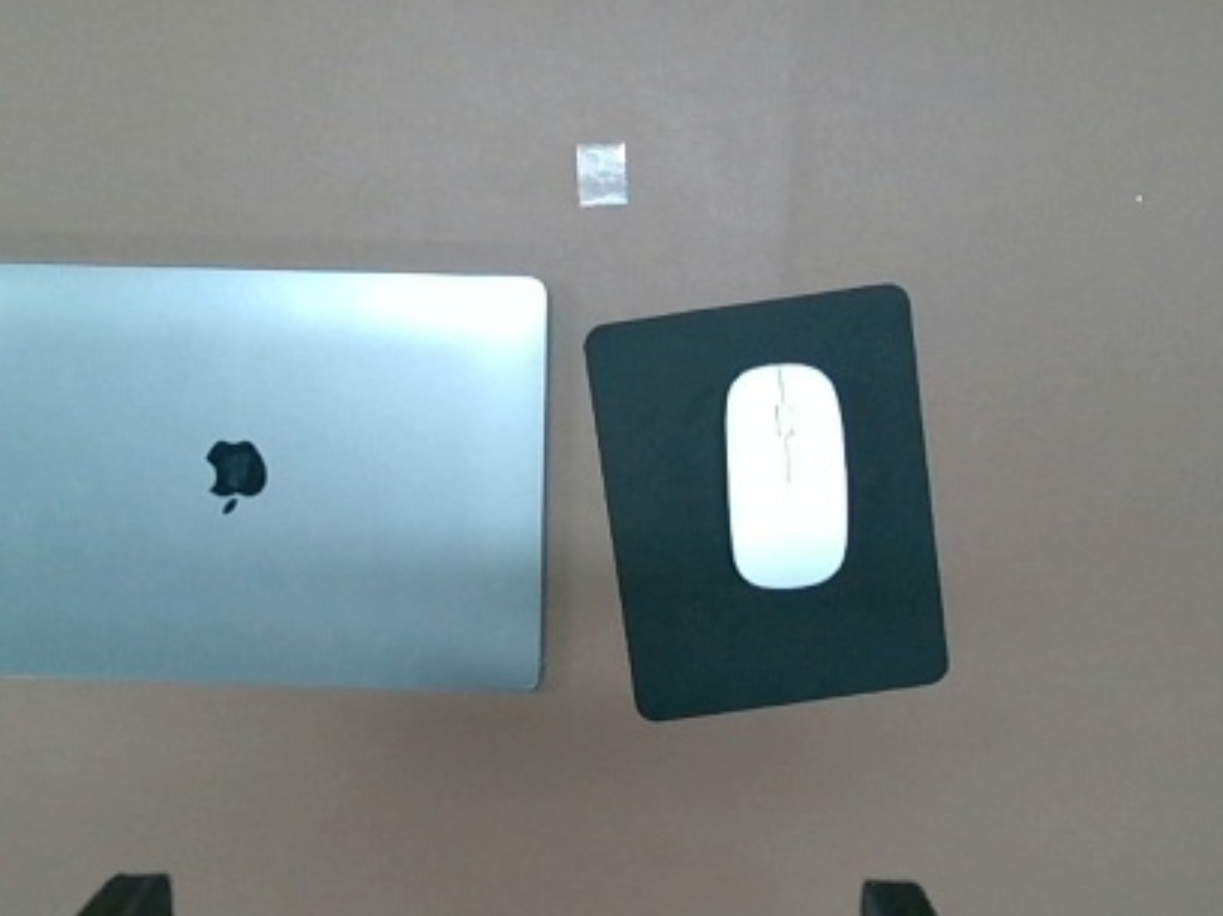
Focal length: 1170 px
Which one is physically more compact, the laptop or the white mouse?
The white mouse.

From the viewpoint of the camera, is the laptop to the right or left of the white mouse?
Left.

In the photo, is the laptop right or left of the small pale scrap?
Left.

